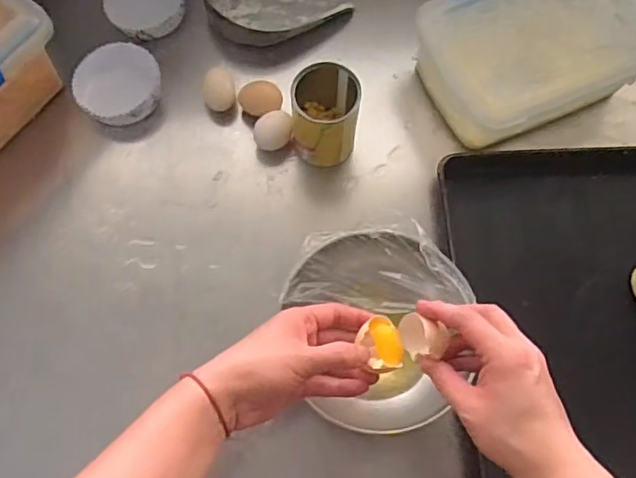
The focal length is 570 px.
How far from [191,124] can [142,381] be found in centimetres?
30.8

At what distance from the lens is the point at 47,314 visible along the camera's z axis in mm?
617

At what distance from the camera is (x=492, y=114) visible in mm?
624

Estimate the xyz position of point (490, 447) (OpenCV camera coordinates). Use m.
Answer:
(0.115, 0.139, 0.382)

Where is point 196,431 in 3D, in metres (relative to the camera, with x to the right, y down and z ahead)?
(-0.081, 0.129, 0.384)

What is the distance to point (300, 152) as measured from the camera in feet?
2.23

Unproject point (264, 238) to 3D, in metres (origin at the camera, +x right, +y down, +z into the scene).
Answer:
(-0.061, 0.000, 0.656)

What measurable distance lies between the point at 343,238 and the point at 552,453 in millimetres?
281

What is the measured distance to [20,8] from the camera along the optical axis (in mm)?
579

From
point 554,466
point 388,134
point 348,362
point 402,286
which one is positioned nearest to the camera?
point 554,466

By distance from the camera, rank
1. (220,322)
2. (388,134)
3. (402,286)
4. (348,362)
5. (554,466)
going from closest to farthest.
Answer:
(554,466)
(348,362)
(402,286)
(220,322)
(388,134)

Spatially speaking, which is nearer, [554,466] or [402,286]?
[554,466]

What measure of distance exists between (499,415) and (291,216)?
0.36m

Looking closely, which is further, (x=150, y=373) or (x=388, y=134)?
(x=388, y=134)

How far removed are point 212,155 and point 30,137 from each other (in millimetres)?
230

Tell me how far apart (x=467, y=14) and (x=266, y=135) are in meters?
0.27

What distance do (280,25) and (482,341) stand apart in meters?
0.52

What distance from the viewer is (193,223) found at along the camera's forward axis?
0.65 meters

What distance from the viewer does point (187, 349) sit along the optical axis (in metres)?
0.61

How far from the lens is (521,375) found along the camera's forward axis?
37.3cm

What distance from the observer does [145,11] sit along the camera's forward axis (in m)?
0.71

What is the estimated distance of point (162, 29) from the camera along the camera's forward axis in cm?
72.3

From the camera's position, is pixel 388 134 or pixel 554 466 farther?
pixel 388 134
